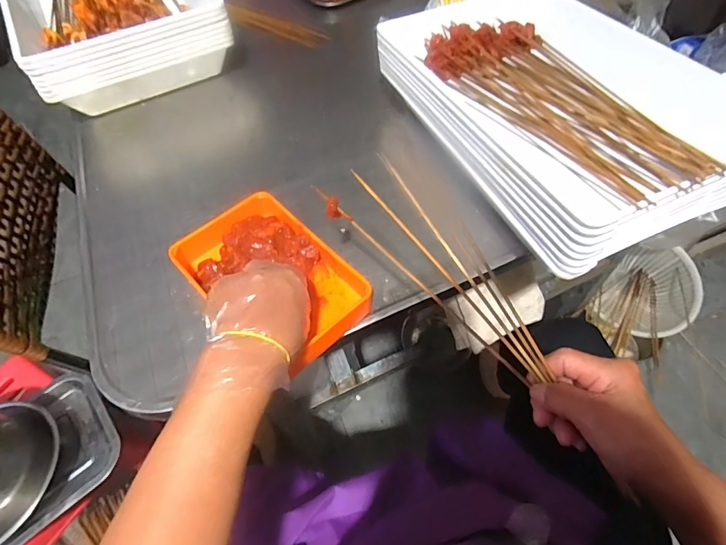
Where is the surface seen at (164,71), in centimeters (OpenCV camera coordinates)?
(-28.7, -29.4, 61.9)

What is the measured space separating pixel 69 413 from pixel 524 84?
773mm

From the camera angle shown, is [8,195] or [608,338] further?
[608,338]

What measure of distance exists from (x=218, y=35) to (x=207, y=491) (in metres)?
0.602

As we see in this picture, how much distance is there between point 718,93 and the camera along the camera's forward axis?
16.48 inches

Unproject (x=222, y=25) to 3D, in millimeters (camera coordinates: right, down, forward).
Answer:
(-199, -355, 602)

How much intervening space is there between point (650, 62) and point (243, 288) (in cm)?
52.9

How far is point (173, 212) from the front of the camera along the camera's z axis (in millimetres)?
511

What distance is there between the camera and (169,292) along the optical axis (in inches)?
18.04

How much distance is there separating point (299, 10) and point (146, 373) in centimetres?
71.5

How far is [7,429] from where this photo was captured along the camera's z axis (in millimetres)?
577

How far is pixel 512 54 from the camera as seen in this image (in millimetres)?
526

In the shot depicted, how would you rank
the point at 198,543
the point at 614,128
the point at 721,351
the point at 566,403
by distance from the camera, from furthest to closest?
the point at 721,351, the point at 614,128, the point at 566,403, the point at 198,543

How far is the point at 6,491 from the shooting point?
55.4cm

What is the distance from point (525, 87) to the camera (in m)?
0.485

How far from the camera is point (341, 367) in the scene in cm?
57.1

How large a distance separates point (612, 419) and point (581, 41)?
495 mm

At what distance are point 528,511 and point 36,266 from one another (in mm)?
678

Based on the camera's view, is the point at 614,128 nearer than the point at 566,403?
No

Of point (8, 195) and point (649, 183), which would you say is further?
point (8, 195)

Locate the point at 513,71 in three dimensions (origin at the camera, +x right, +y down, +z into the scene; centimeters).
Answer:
(18.7, -24.9, 50.1)

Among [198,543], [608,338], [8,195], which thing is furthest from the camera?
[608,338]

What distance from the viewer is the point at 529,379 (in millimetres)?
334
